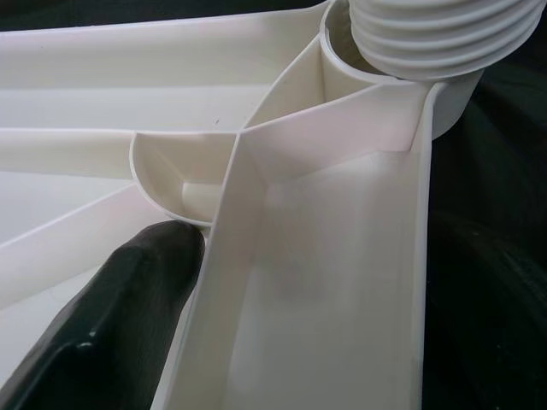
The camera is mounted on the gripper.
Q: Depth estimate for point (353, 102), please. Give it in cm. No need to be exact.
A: Maybe 9 cm.
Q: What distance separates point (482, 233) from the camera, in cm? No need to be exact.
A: Looks like 7 cm.
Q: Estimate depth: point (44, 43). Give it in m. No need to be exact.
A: The camera is 0.15 m from point (44, 43).
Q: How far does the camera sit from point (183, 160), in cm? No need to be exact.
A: The camera is 11 cm from point (183, 160).
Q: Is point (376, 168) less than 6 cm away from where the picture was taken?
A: no
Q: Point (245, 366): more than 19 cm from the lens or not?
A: no
